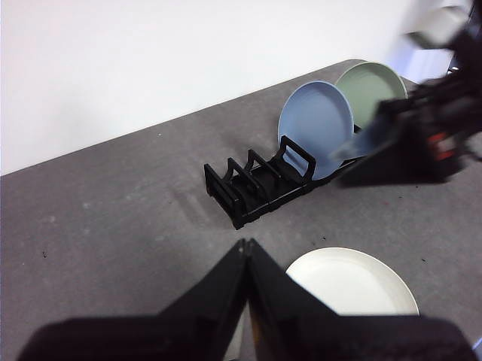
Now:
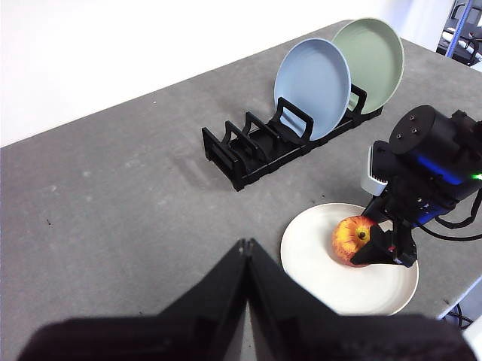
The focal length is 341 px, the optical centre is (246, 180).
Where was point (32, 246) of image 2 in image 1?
[26, 279]
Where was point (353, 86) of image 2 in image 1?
[356, 127]
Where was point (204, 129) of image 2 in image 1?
[206, 166]
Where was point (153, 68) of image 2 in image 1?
[160, 101]
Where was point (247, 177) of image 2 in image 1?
[247, 215]
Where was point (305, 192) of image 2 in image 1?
[305, 234]
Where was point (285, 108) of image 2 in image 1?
[287, 147]
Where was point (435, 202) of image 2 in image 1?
moved
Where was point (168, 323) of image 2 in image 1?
on the gripper
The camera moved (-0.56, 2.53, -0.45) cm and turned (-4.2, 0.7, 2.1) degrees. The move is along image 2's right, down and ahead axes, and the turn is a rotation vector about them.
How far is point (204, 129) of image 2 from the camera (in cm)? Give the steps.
Match in image 1: (206, 166)
Lens distortion: small
Corrected for the turn = (206, 166) rotated by (4.2, -0.7, -2.1) degrees = (201, 142)
Shift in y = 142 - 129 = 13 px
Pixels from centre = 142 - 180 = -38 px
Depth = (focal length * move down - pixels from centre * move ahead) / shift = (341 * 2.53 - (-38) * (-0.45)) / 13 = (862.73 - 17.1) / 13 = 845.63 / 13 = 65.0 cm
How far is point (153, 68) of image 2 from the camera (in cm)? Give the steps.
Match in image 1: (160, 101)
Lens distortion: small
Corrected for the turn = (160, 101) rotated by (4.2, -0.7, -2.1) degrees = (150, 77)
Shift in y = 77 - 68 = 9 px, too small to triangulate
Estimated depth ~ 84.8 cm
